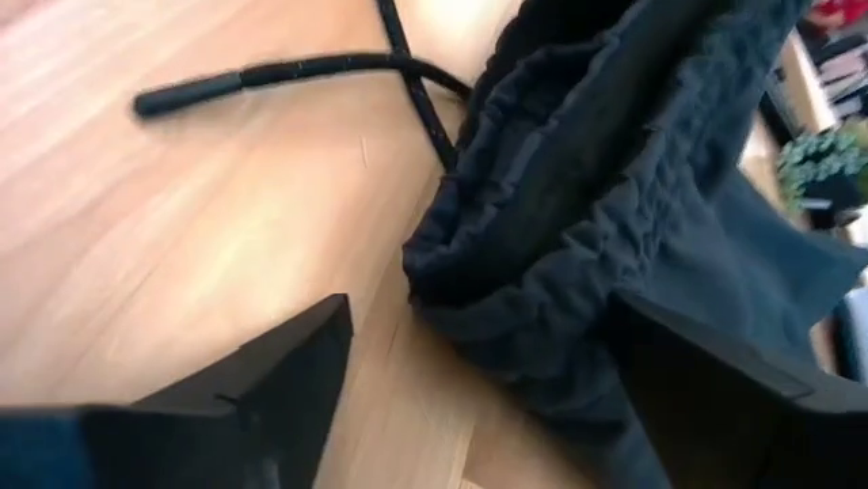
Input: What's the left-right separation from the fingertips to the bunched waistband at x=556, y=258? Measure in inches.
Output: 0.6 inches right
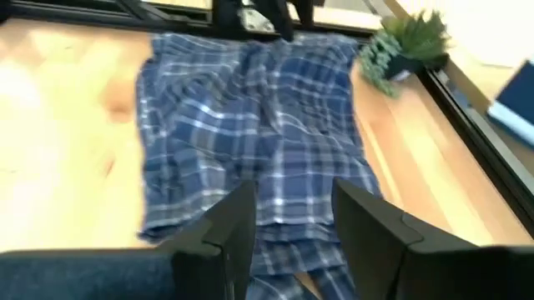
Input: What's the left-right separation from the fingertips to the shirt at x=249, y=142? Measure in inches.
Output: 1.1 inches left
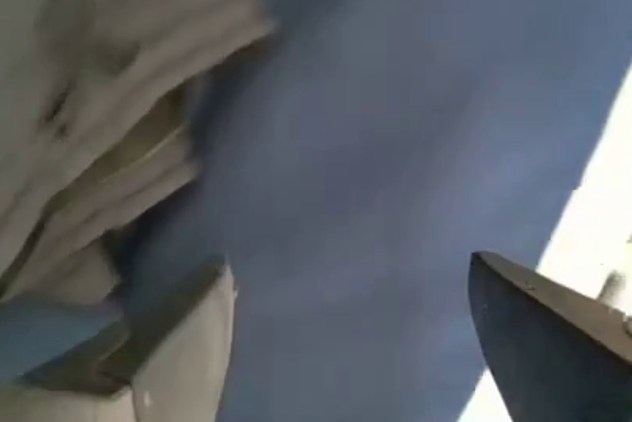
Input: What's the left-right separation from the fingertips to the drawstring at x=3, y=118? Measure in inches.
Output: 5.2 inches left
